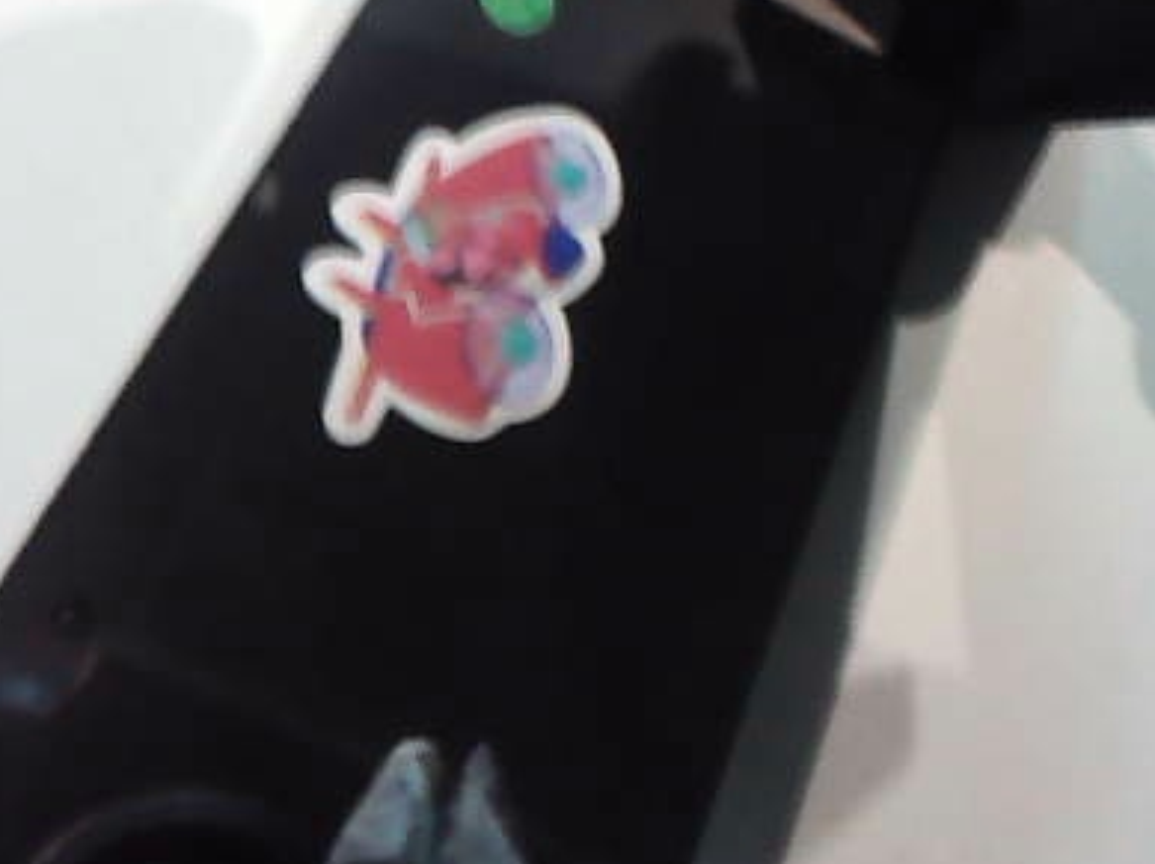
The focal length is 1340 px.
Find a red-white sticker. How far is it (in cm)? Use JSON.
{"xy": [467, 259], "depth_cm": 16.3}
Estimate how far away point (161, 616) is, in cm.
13.9
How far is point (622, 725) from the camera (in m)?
0.15
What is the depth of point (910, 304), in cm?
21.1
